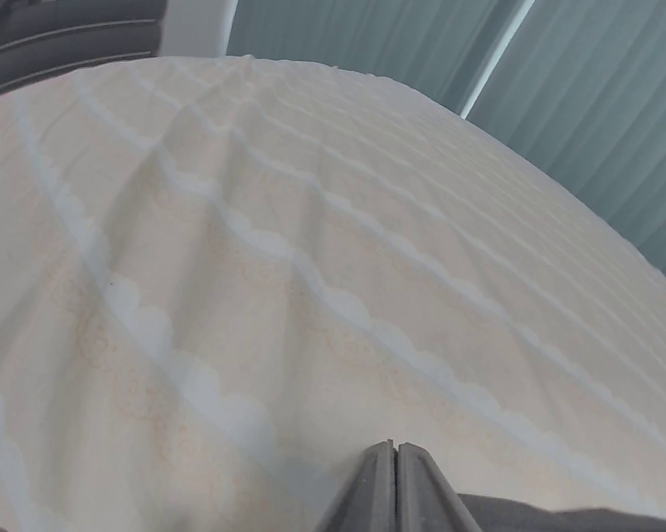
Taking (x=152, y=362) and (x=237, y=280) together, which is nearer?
(x=152, y=362)

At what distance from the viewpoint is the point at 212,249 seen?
14.7cm

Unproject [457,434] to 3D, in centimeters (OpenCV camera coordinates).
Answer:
(5.3, 7.6, 10.7)

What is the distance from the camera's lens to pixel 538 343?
0.167 m

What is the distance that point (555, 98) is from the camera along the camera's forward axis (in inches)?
35.27

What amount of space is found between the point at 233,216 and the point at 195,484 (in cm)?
13.7

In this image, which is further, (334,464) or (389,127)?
(389,127)

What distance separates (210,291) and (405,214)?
16.4 cm

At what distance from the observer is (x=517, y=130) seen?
1049 millimetres

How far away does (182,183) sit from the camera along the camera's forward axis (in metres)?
0.181

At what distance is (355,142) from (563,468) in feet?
1.159

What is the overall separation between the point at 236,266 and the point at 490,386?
147mm

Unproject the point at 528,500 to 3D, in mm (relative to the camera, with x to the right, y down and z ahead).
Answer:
(85, 107, 85)

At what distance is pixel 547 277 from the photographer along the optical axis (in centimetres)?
24.3

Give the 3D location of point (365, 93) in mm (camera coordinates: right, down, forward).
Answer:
(58, -382, 592)

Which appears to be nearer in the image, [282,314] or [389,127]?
[282,314]

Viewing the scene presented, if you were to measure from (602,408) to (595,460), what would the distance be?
0.168 ft

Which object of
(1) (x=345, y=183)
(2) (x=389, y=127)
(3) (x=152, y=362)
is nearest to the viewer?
(3) (x=152, y=362)

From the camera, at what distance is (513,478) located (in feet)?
0.306

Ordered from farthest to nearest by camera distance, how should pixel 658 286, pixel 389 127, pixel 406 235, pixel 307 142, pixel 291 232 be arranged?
pixel 658 286 → pixel 389 127 → pixel 307 142 → pixel 406 235 → pixel 291 232

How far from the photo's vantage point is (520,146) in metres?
1.067

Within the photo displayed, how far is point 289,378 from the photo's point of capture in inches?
4.33

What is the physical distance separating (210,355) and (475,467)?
0.121 metres
